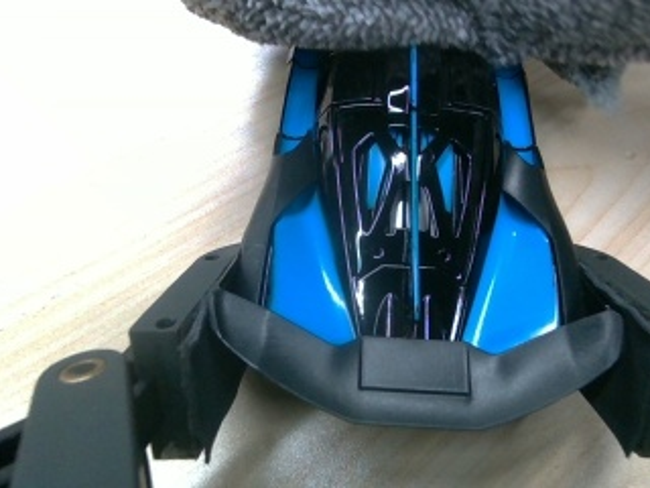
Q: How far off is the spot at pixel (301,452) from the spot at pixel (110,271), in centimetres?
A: 6.7 centimetres
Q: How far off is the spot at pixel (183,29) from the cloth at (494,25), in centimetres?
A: 12.2 centimetres
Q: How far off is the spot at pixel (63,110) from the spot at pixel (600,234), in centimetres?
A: 16.9 centimetres
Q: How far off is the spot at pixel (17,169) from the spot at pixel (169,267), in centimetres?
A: 6.2 centimetres
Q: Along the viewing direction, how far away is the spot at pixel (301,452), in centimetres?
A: 9.4 centimetres
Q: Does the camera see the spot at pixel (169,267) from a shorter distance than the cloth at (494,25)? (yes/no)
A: No
